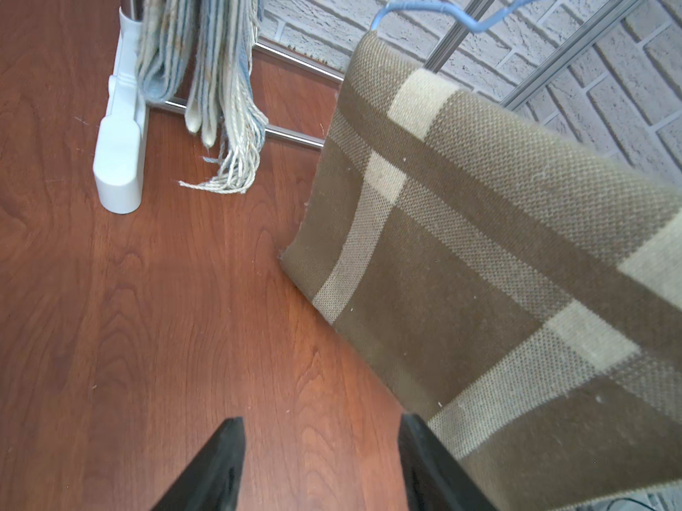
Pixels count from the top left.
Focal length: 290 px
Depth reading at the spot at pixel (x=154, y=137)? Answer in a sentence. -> By my estimate, the spot at pixel (x=154, y=137) is 31.7 centimetres from the camera.
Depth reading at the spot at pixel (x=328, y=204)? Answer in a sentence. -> By my estimate, the spot at pixel (x=328, y=204) is 24.1 centimetres from the camera.
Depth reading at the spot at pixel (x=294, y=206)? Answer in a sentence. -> By my estimate, the spot at pixel (x=294, y=206) is 37.8 centimetres from the camera.
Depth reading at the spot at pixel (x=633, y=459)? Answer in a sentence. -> By my estimate, the spot at pixel (x=633, y=459) is 14.8 centimetres from the camera.
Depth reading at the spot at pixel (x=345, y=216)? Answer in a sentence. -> By my estimate, the spot at pixel (x=345, y=216) is 23.1 centimetres from the camera.
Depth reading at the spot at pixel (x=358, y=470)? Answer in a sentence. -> By my estimate, the spot at pixel (x=358, y=470) is 28.7 centimetres from the camera.
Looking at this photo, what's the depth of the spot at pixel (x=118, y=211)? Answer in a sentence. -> Measured from the camera, the spot at pixel (x=118, y=211) is 26.2 centimetres away.
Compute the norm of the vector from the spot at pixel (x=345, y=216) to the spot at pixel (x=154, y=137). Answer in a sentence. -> Measured in 3D, the distance from the spot at pixel (x=345, y=216) to the spot at pixel (x=154, y=137) is 25.1 centimetres.
